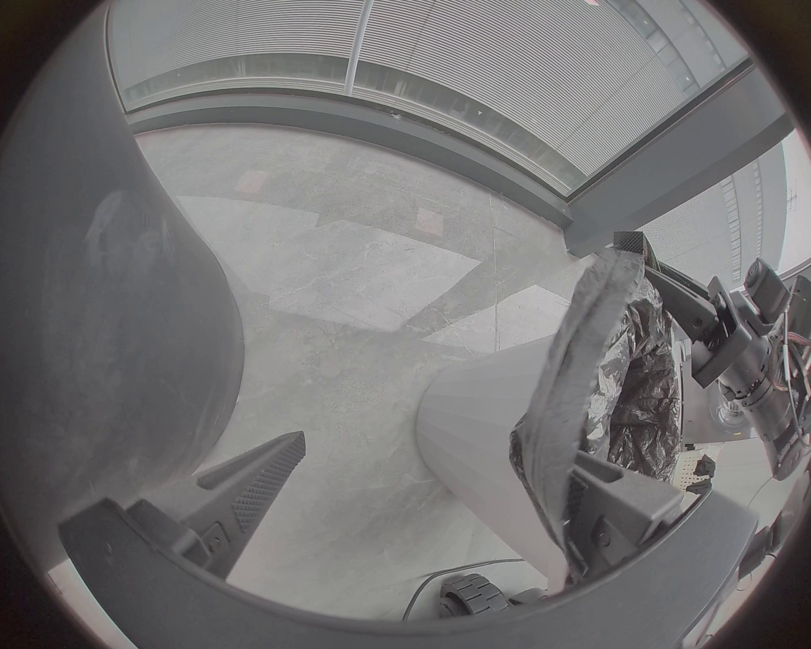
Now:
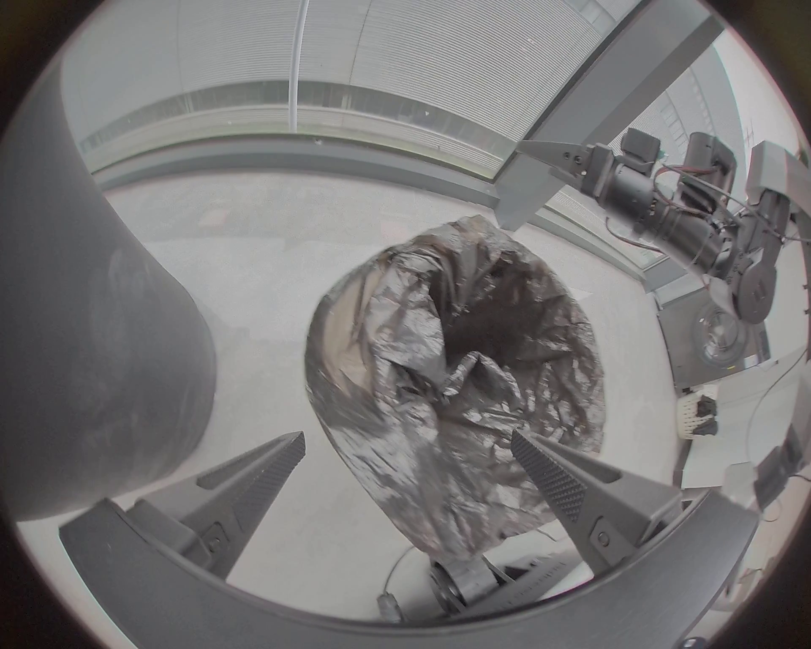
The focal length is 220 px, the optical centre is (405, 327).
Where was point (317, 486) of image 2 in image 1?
[346, 514]
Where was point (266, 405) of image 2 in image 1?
[298, 419]
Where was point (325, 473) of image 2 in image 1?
[357, 501]
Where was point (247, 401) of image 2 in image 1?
[274, 411]
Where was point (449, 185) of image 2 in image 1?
[527, 195]
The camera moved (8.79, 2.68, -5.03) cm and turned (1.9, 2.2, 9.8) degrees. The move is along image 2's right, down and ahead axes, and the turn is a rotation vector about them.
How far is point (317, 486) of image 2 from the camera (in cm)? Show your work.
In image 1: (346, 514)
Lens distortion: too large to triangulate
Depth by eye ≈ 26.8 cm
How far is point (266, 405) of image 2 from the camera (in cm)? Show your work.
In image 1: (298, 419)
Lens distortion: too large to triangulate
Depth by eye ≈ 28.2 cm
